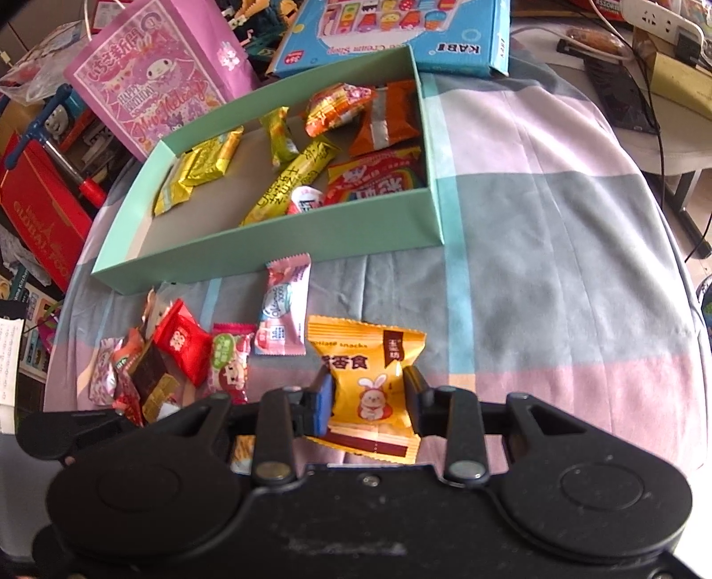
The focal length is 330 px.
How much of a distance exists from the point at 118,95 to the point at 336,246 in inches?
17.58

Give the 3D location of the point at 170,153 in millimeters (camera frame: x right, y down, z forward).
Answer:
(-302, -215, 407)

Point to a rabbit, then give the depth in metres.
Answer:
(365, 351), 0.139 metres

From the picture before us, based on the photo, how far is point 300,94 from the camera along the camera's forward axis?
13.49 inches

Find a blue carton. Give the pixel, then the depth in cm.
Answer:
(392, 31), 33.2 cm

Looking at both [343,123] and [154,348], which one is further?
[343,123]

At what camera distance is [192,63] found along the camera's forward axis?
0.319 m

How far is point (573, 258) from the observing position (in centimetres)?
19.5

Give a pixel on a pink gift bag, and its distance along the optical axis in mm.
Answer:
(151, 75), 316 mm

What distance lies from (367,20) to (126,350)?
1.677ft

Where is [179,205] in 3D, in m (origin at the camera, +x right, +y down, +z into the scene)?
(-0.244, -0.114, 0.365)

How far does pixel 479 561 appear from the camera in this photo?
0.034 meters

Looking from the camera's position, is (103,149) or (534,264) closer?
(534,264)

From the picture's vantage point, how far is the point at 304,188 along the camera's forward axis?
0.792 ft

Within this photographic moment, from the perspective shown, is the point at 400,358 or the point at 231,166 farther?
the point at 231,166

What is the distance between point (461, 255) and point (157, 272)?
274mm

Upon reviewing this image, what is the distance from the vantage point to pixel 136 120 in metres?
0.366

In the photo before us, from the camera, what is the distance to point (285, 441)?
0.065 metres

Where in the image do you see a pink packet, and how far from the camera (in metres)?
[285,307], 0.231 metres

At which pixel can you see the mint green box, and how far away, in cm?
(276, 240), 22.8 cm

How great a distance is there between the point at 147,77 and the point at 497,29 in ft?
1.567

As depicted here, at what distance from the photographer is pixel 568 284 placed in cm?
18.8
